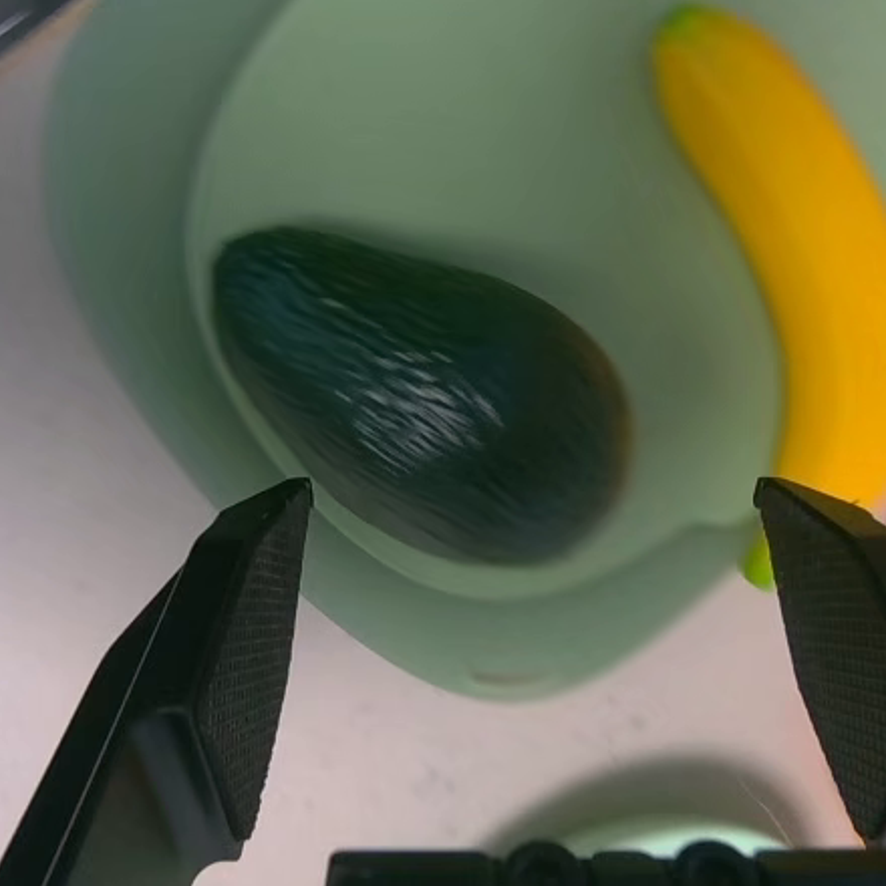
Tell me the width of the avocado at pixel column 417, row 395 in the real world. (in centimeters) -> Roughly 6.4 cm.
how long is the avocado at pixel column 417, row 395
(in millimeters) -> It's about 101 mm long.
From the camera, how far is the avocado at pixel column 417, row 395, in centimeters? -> It's 16.7 cm away.
